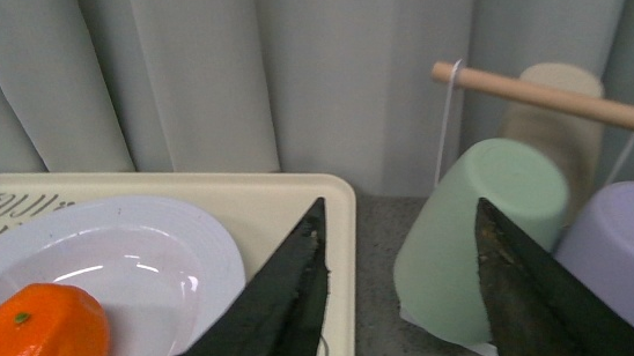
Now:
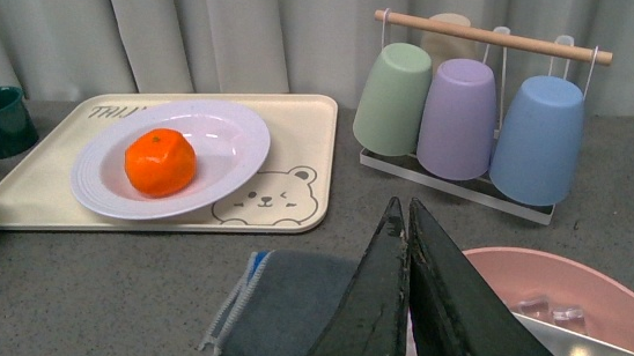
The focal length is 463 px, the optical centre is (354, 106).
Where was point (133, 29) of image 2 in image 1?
[22, 83]
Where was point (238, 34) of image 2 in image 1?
[196, 89]
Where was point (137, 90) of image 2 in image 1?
[44, 168]
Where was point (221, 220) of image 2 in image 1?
out of view
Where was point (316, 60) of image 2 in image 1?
[321, 125]
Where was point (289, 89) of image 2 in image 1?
[280, 164]
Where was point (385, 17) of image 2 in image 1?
[454, 77]
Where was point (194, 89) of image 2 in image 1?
[136, 164]
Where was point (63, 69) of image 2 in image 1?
out of view
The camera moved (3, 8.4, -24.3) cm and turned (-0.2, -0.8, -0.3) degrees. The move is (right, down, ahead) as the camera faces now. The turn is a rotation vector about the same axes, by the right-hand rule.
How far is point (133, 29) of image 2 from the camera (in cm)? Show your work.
Match in image 1: (22, 83)
Lens distortion: small
Corrected for the turn = (22, 83) rotated by (0.2, 0.8, 0.3) degrees = (32, 80)
Parallax in x = 32 - 133 = -101 px
Pixels from centre = 32 - 354 = -322 px
Depth = (focal length * move right - pixels from centre * move ahead) / parallax = (463 * 3 - (-322) * (-24.3)) / (-101) = (1389 - 7824.6) / (-101) = -6435.6 / (-101) = 63.7 cm
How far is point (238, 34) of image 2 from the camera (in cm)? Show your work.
Match in image 1: (196, 89)
Lens distortion: small
Corrected for the turn = (196, 89) rotated by (0.2, 0.8, 0.3) degrees = (203, 87)
Parallax in y = 87 - 34 = 53 px
Pixels from centre = 87 - 106 = -19 px
Depth = (focal length * move down - pixels from centre * move ahead) / parallax = (463 * 8.4 - (-19) * (-24.3)) / 53 = (3889.2 - 461.7) / 53 = 3427.5 / 53 = 64.7 cm
